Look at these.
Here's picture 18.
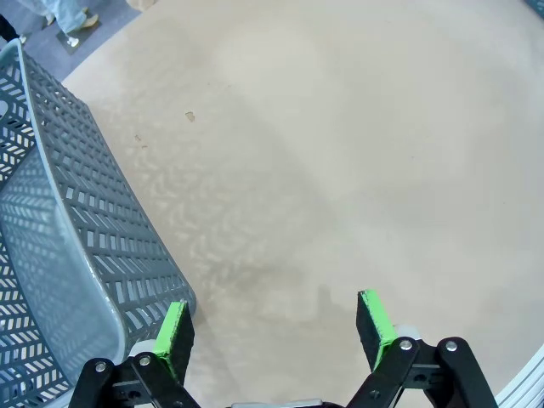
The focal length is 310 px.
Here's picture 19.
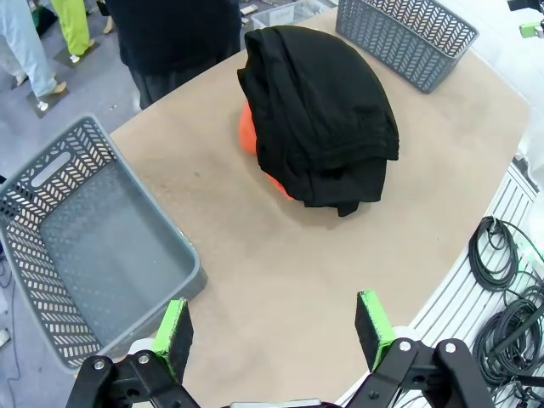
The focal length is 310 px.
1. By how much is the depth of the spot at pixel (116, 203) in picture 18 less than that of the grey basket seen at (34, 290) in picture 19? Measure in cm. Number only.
9.3
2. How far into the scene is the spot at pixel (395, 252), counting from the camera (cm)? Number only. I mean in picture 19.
45.7
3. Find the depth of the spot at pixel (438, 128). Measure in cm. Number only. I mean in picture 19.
55.6
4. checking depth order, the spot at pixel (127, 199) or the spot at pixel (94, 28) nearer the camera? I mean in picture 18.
spot at pixel (127, 199)
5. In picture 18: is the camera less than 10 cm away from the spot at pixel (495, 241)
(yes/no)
No
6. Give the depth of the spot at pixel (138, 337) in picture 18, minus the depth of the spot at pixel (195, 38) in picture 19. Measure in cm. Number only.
-54.3
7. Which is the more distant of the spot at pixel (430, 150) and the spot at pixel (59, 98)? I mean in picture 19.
spot at pixel (59, 98)
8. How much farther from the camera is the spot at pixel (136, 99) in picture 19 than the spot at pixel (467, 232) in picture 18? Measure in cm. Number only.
141.8
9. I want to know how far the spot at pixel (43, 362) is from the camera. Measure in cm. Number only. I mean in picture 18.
23.6
